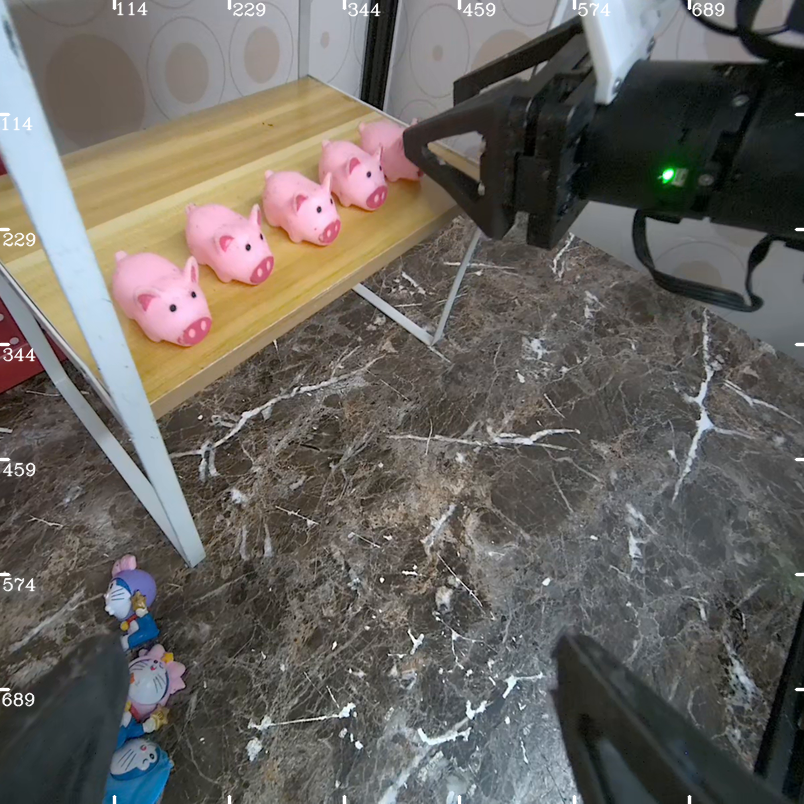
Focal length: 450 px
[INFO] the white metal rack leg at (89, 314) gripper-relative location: left: 78 millimeters, up: 47 millimeters and forward: 75 millimeters
